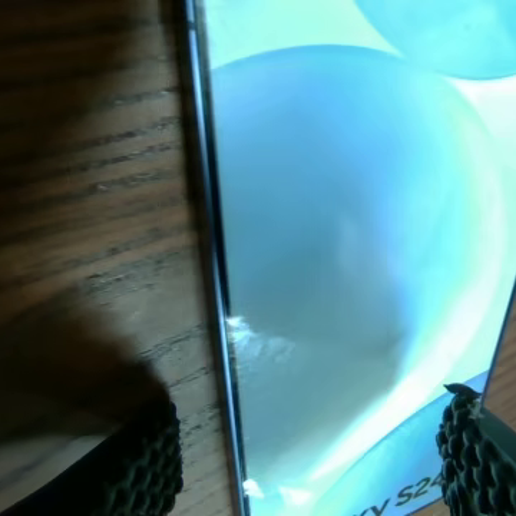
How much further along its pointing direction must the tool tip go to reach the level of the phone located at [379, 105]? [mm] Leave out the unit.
8
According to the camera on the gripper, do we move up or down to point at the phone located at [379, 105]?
up
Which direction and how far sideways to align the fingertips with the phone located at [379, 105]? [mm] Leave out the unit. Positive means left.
-14
